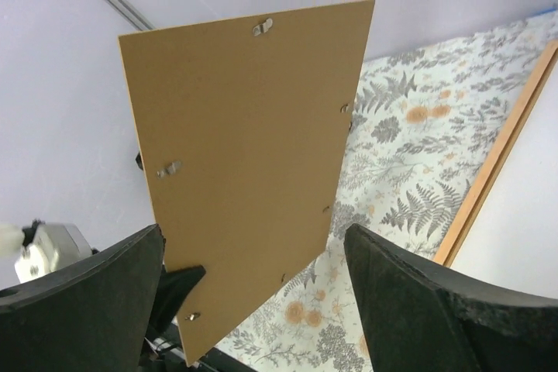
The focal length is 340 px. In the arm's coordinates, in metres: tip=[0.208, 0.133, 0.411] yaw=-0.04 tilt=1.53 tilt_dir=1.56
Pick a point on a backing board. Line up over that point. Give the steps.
Backing board: at (241, 91)
Spot straight below the gripper: (470, 362)
Offset right in the image ~ -0.034 m
Offset up in the image ~ 0.158 m
Image right, in the arm's axes = (cos(yaw), sin(yaw)) = (cos(-0.04), sin(-0.04)) = (0.999, -0.040)
Image up, in the arm's axes = (-sin(yaw), cos(yaw)) = (0.040, 0.999)
Move = offset right * image right + offset up * image up = -0.034 * (0.999, -0.040) + 0.158 * (0.040, 0.999) = (-0.028, 0.159) m
Target = tip + move = (0.208, 0.133) + (-0.028, 0.159) = (0.180, 0.292) m
Distance to move = sqrt((-0.028)**2 + 0.159**2) = 0.161 m
Lined up already (within 0.02 m)? 0.161 >= 0.02, so no
